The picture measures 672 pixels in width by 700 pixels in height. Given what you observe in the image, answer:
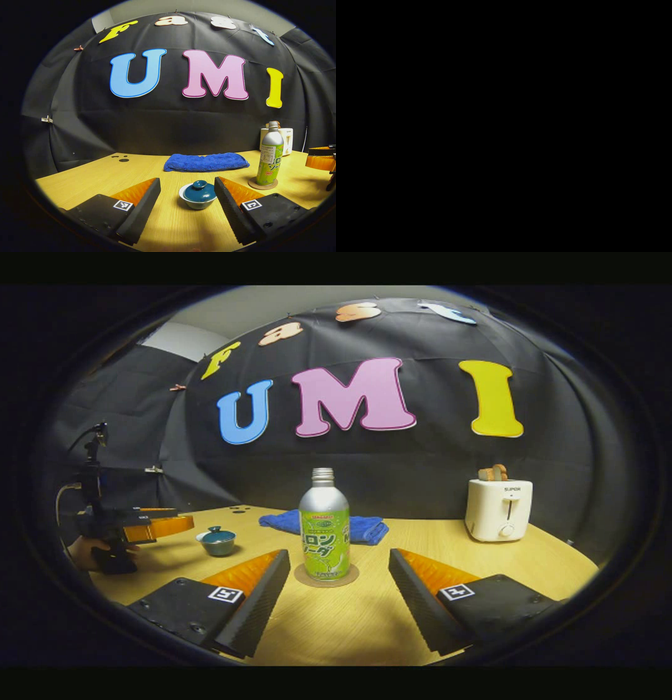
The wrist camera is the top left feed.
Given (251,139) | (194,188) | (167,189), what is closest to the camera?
(194,188)

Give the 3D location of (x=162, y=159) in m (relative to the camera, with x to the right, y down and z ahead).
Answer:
(-0.033, 0.189, 0.546)

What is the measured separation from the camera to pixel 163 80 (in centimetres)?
53.1

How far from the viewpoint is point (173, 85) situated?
0.527 meters

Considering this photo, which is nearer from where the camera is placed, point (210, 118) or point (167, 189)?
point (167, 189)

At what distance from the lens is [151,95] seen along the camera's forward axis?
1.798 ft

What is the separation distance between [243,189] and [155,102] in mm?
532

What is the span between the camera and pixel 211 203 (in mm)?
150

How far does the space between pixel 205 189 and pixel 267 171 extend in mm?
169

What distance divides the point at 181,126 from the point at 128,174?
0.352 meters

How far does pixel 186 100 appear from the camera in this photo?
527 mm

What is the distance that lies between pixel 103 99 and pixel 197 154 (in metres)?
0.651

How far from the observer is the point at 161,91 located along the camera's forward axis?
53.9 centimetres

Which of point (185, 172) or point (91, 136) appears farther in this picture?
point (91, 136)

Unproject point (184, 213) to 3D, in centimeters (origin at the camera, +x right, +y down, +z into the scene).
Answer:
(2.3, 18.6, 14.7)

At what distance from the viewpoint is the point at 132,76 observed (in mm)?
546

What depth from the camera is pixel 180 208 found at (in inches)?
6.53

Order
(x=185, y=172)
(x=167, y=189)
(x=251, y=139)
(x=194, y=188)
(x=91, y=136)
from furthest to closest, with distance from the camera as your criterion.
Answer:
(x=91, y=136), (x=251, y=139), (x=185, y=172), (x=167, y=189), (x=194, y=188)

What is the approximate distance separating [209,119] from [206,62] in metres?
0.361

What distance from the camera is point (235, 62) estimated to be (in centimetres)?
45.5

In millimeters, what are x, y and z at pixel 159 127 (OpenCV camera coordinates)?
(-42, 9, 570)

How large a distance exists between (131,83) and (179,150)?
483 mm

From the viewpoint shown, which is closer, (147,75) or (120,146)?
(147,75)
